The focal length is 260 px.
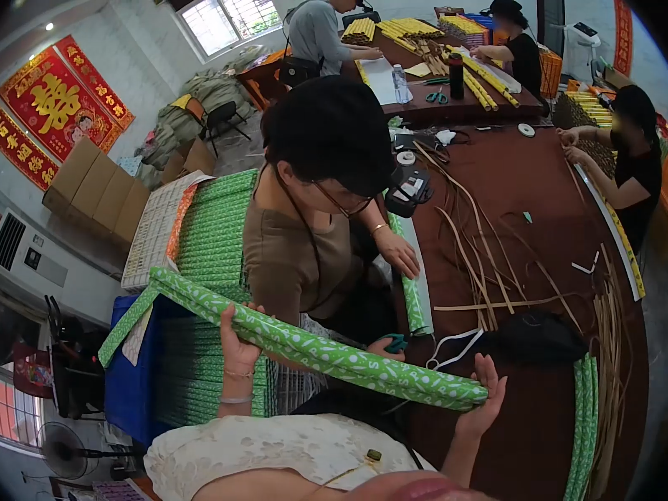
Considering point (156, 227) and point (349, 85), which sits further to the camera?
point (156, 227)

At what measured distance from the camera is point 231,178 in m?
1.196

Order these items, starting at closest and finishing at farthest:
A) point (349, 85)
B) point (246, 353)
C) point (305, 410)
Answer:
point (349, 85) < point (246, 353) < point (305, 410)

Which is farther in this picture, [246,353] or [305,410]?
[305,410]

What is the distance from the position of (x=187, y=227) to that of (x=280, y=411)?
3.207 ft

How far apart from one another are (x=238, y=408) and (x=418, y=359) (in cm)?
44.3

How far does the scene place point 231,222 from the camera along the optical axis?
1.054 metres

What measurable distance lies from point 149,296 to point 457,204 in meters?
1.174

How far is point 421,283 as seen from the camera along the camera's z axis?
66.5 centimetres

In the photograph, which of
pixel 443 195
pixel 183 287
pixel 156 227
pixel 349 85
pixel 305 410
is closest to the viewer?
pixel 349 85

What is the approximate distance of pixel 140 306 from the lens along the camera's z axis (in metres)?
0.786

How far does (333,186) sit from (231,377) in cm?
34.8

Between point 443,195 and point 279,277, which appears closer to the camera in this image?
point 279,277

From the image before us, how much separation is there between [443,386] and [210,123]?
10.507 feet

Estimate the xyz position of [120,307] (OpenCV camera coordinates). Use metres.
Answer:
(-1.096, 0.291, 0.949)

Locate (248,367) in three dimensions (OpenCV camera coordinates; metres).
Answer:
(-0.141, 0.195, 0.376)

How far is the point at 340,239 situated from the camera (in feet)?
2.166

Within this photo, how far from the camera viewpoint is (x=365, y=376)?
14.49 inches

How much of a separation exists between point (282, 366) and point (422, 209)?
924 millimetres

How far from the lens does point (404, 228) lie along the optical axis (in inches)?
29.73

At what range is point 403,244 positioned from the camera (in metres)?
0.697

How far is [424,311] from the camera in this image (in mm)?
627

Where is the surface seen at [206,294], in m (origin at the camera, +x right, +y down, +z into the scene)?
(-0.239, 0.083, 0.435)
